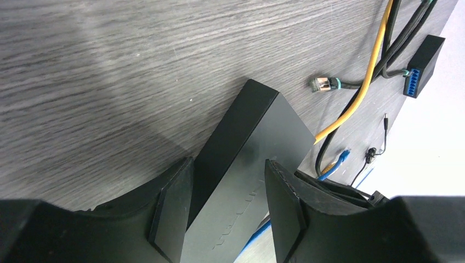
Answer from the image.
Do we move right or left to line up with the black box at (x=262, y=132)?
Right, as far as I can tell.
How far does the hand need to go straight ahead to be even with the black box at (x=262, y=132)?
1.3cm in the pointing direction.
